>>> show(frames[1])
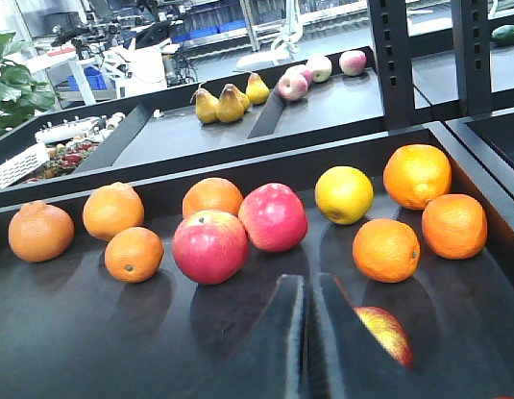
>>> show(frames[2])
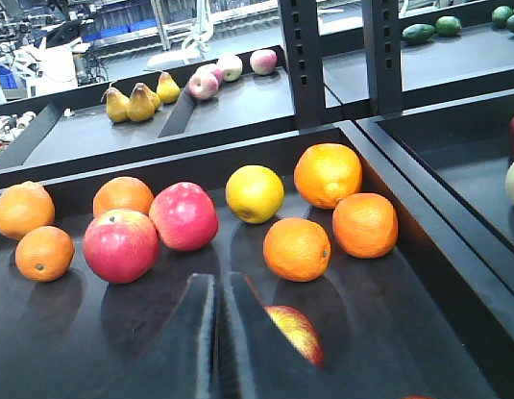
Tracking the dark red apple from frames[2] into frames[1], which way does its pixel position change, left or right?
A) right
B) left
A
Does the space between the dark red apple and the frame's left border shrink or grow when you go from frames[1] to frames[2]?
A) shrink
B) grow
A
